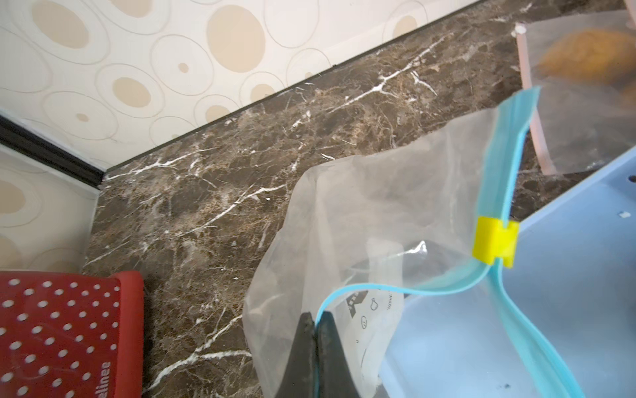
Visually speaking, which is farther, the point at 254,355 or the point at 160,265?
the point at 160,265

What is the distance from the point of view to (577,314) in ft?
0.713

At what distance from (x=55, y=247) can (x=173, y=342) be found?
33.7cm

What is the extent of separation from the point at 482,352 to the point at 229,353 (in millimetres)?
283

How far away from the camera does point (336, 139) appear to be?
1.257 feet

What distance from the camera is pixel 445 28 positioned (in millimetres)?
437

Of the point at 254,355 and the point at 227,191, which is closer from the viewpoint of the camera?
the point at 254,355

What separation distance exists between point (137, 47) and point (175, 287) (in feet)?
1.247

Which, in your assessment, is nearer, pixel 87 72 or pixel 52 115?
pixel 87 72

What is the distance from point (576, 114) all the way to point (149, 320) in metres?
0.618

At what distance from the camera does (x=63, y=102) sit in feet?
1.332

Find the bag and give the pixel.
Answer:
(361, 206)

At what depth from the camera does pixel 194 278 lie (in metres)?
0.335

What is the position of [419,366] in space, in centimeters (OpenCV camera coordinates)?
(10.7, 16.2, 23.0)

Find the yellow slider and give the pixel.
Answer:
[493, 242]

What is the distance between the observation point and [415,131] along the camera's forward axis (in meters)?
0.352

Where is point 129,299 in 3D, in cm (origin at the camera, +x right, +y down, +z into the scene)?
(-25.7, 13.1, 30.7)

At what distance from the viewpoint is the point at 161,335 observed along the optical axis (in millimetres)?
310

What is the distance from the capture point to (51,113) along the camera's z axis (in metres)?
0.413
